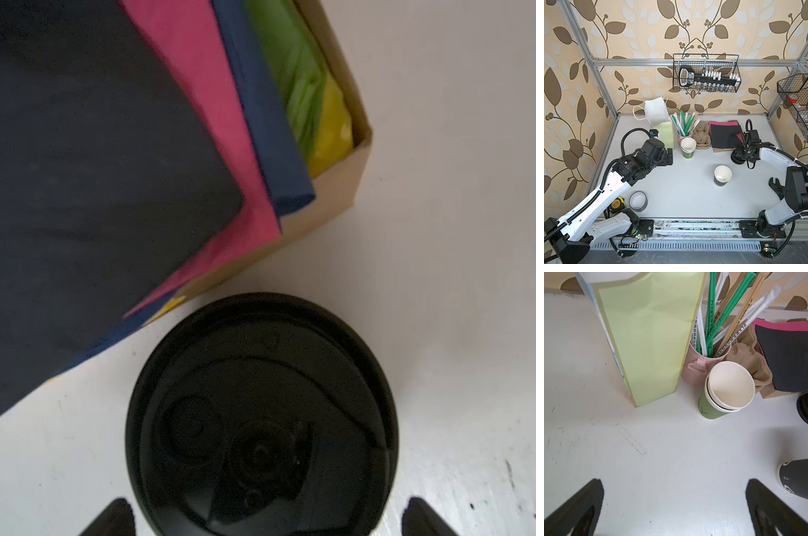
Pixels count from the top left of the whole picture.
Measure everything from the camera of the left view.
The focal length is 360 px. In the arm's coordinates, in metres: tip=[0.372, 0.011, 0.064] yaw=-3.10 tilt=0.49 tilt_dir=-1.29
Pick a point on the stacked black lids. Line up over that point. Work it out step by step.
Stacked black lids: at (261, 440)
Spot straight below the gripper: (268, 502)
Gap right in the image ≈ -0.002 m
Gap up in the image ≈ 0.016 m
Image right, in the arm's axes = (cos(yaw), sin(yaw)) = (cos(-3.10), sin(-3.10)) = (-0.999, -0.042)
Image up, in the arm's axes = (-sin(yaw), cos(yaw)) = (0.042, -0.999)
Move = gap right · image right + gap up · image up = -0.002 · (-0.999, -0.042) + 0.016 · (0.042, -0.999) = (0.003, -0.016) m
Goal = tip + move = (0.372, 0.011) + (0.003, -0.016) = (0.375, -0.005) m
Distance to move = √(0.003² + (-0.016)²) = 0.016 m
Lined up already (within 0.02 m)? 0.016 < 0.02, so yes
